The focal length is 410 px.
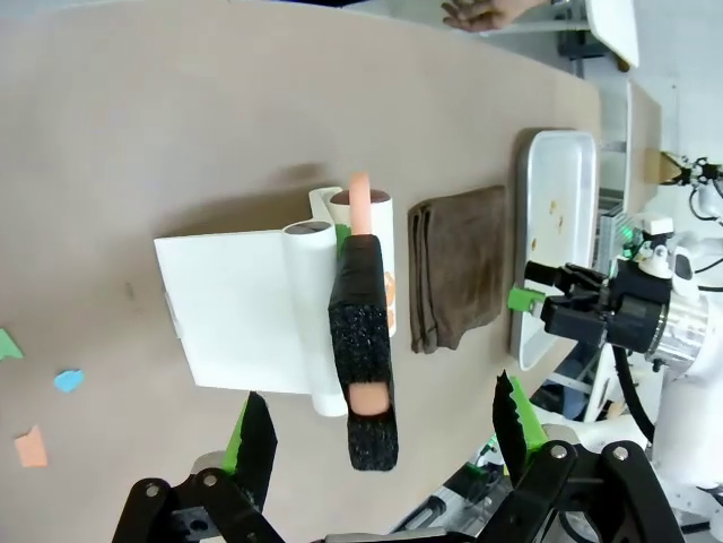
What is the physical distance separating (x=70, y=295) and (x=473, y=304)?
406 mm

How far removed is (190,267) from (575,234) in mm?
727

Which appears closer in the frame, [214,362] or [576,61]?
[214,362]

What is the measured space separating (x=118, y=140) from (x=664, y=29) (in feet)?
13.790

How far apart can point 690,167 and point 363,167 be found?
2334 mm

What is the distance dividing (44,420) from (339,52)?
0.323m

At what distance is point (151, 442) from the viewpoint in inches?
9.46

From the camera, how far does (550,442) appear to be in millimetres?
98

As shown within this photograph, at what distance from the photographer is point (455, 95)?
376 millimetres

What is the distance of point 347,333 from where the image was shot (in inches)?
5.46

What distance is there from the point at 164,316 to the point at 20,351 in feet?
0.312

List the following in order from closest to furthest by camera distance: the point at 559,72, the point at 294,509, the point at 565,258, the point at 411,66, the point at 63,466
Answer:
the point at 63,466
the point at 411,66
the point at 294,509
the point at 559,72
the point at 565,258

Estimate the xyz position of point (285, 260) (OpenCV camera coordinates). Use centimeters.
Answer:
(-4.2, -1.6, 20.1)

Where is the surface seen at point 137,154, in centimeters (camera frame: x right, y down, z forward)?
(-13.1, -7.8, 19.5)

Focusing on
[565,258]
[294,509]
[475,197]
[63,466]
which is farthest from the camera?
[565,258]

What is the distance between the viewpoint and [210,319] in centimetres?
23.0

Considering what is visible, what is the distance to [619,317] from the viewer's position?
12.87 inches

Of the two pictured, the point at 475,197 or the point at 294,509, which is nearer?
the point at 294,509

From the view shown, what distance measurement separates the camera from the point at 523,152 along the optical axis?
0.485 metres

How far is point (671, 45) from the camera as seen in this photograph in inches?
95.00

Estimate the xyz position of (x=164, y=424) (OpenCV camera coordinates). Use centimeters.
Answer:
(-14.0, 9.0, 24.5)

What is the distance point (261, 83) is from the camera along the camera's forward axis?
0.237m
